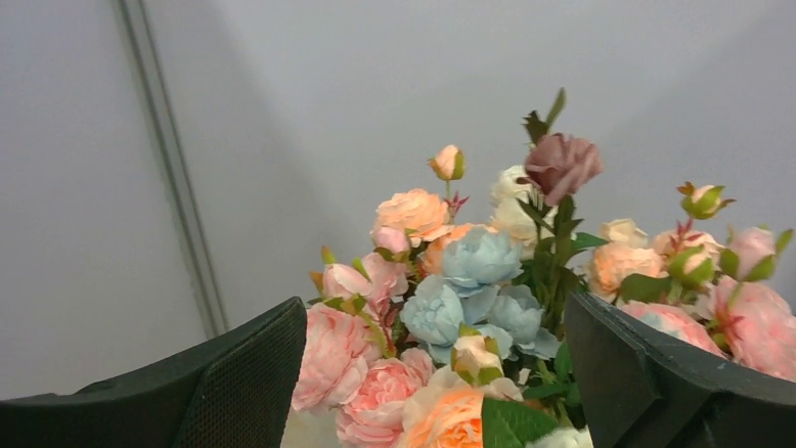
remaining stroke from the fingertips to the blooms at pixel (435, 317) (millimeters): 72
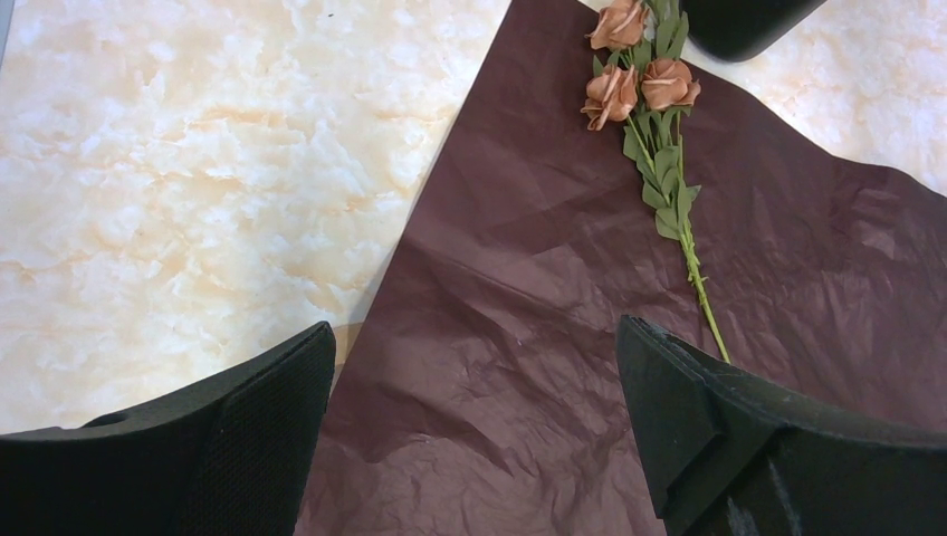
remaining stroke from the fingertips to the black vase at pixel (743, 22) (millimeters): 343
